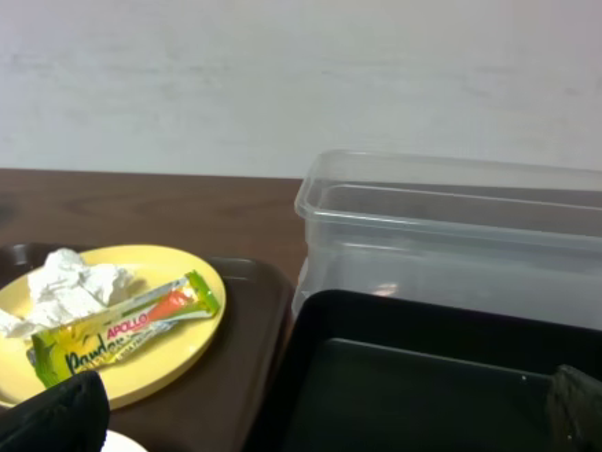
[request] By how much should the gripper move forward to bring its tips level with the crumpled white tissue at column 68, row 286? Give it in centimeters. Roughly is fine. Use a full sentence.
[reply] The forward offset of the crumpled white tissue at column 68, row 286 from the gripper's fingertips along the gripper's pointing direction is 21 cm.
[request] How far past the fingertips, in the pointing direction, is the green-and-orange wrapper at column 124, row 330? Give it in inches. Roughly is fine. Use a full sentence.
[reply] Looking down the gripper's axis, the fingertips are behind the green-and-orange wrapper at column 124, row 330 by 8 in.
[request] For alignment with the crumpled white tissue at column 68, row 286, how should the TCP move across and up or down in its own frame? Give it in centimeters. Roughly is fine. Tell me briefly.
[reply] It's 19 cm to the left and 9 cm down.
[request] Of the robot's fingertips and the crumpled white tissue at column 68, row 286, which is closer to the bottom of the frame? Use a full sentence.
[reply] The robot's fingertips are closer to the bottom edge than the crumpled white tissue at column 68, row 286.
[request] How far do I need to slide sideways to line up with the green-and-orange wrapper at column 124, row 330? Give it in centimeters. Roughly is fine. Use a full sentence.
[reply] The off-center distance of the green-and-orange wrapper at column 124, row 330 from the gripper centerline is 14 cm to the left.
